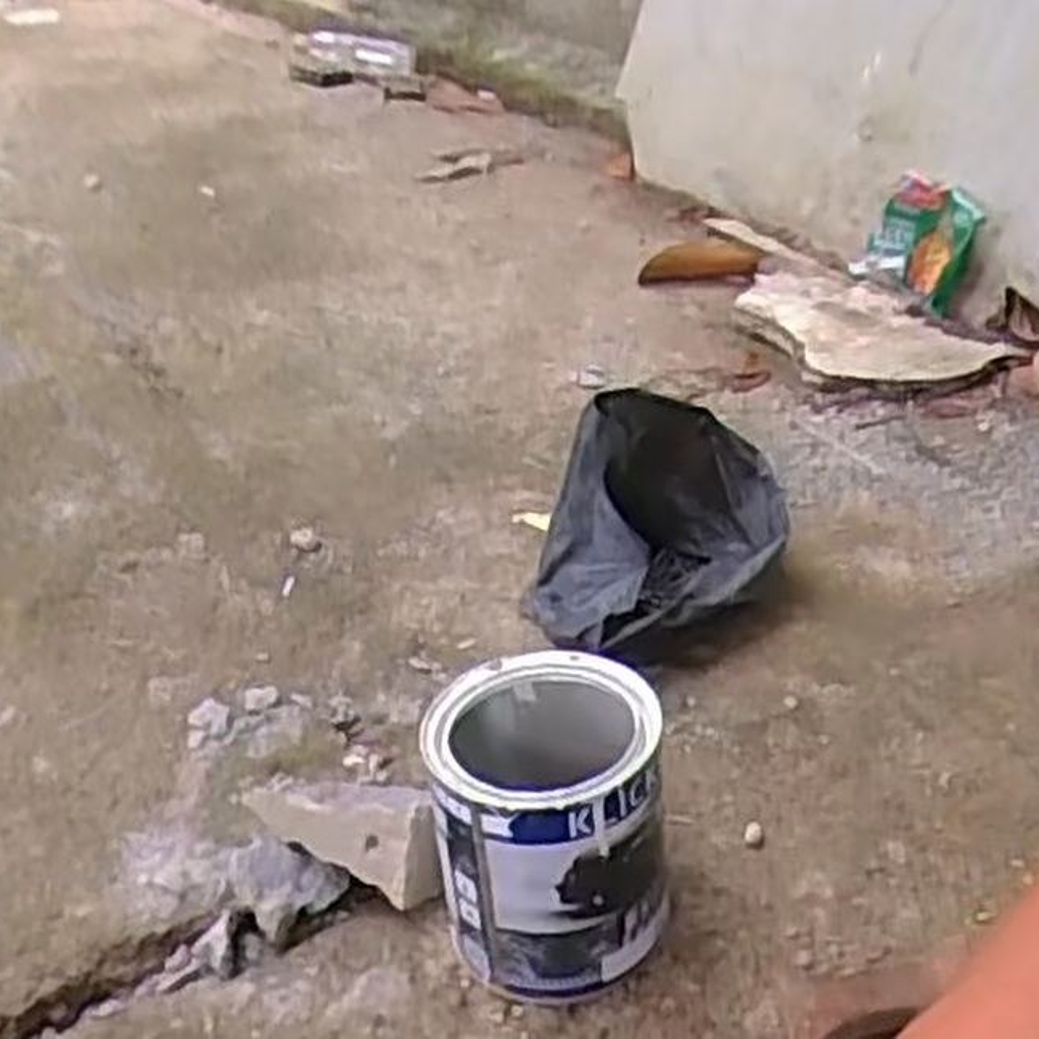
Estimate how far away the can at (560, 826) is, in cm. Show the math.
Opposite edges: (544, 649), (544, 1003)
Real size ≈ 17.3 cm
Apparent size = 1003 − 649 = 354 px
Focal length ≈ 1280 px
Depth = focal length × real size ÷ apparent size = 1280 × 17.3 ÷ 354 = 62.6 cm
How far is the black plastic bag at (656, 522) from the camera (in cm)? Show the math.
Opposite edges: (686, 400), (609, 654)
Real size ≈ 17.6 cm
Apparent size = √((686 − 609)² + (654 − 400)²) = 265 px
Depth = focal length × real size ÷ apparent size = 1280 × 17.6 ÷ 265 = 85.0 cm
